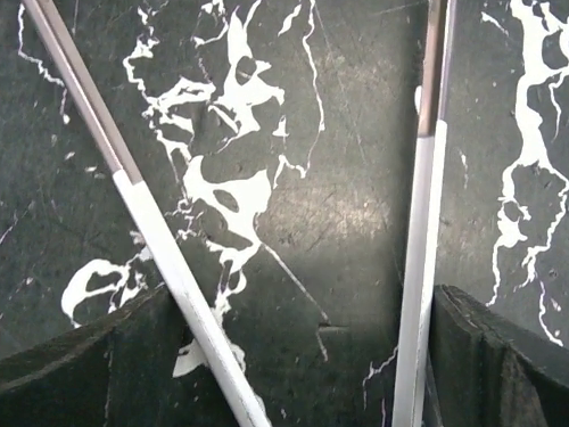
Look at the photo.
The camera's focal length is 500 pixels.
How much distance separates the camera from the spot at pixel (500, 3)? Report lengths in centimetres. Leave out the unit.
16.7
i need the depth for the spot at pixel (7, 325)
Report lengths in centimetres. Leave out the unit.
15.5
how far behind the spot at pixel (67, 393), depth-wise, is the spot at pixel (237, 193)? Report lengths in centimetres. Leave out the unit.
8.9
